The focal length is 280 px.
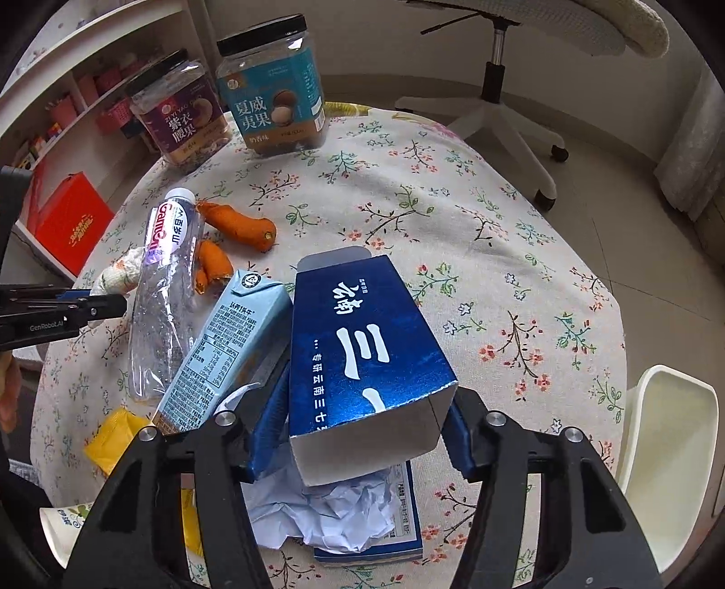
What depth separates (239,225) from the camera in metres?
0.205

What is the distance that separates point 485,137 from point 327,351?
877mm

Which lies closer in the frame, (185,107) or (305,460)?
(305,460)

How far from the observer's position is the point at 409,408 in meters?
0.075

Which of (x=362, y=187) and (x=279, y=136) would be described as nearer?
(x=362, y=187)

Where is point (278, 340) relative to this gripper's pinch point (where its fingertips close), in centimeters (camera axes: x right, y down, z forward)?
(-4.6, -1.3, 1.5)

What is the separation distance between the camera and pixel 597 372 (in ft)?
0.469

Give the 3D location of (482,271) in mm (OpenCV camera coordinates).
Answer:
(89, -18, 193)

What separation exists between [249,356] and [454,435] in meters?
0.097

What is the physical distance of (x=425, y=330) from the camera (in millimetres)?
99

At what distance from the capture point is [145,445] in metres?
0.055

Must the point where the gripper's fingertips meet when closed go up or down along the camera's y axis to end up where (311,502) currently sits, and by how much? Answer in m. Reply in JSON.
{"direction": "down", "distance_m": 0.057}

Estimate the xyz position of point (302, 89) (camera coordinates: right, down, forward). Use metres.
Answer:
(-0.059, -0.200, 0.213)

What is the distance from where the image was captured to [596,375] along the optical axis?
142 mm

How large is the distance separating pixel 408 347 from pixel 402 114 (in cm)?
33.2

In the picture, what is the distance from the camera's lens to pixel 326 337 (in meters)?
0.105

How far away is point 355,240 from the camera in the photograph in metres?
0.216

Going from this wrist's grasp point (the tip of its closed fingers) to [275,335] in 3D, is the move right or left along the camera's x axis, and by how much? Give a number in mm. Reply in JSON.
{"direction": "left", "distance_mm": 47}

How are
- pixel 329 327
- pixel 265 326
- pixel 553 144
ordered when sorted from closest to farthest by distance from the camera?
pixel 329 327, pixel 265 326, pixel 553 144

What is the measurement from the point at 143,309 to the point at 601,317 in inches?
12.96

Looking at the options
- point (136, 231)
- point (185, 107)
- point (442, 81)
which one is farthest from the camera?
point (442, 81)

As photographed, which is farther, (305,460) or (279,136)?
(279,136)

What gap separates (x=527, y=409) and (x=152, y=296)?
9.62 inches

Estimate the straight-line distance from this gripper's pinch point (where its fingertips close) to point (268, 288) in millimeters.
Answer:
64

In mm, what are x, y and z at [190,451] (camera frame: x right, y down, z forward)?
(-52, 47, 63)

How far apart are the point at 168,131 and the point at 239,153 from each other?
102 mm

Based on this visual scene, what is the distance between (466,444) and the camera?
6.9cm
